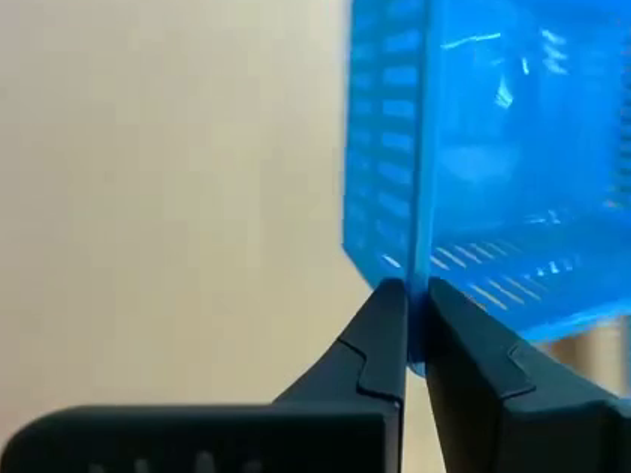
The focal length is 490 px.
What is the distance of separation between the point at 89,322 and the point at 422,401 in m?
0.187

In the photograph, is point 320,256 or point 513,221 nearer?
point 513,221

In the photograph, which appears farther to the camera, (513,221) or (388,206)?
(513,221)

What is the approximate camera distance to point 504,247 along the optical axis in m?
0.187

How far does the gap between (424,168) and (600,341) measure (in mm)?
284

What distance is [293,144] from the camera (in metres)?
0.284

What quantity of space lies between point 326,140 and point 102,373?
16.7 centimetres

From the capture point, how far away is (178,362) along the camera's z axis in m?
0.247

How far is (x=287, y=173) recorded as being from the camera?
281 millimetres

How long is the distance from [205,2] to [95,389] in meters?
0.205

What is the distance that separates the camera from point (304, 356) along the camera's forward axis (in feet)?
0.889

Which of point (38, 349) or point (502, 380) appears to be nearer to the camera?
point (502, 380)

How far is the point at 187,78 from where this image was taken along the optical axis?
0.873 feet

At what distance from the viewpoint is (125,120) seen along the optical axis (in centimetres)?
25.2

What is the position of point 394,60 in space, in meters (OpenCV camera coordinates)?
(0.019, -0.043, 0.116)

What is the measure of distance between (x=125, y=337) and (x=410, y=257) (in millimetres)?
181

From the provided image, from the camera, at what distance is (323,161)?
0.290 m

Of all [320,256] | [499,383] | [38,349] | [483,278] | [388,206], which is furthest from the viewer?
[320,256]

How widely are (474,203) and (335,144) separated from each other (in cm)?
12.3

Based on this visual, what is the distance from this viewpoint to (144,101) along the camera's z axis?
257mm

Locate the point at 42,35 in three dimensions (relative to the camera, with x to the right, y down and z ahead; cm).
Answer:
(-12.6, -9.4, 24.3)

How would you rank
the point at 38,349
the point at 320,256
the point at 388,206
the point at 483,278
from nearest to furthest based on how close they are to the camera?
the point at 388,206 → the point at 483,278 → the point at 38,349 → the point at 320,256

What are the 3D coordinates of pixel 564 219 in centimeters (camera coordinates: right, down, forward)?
(11.2, -0.7, 20.7)
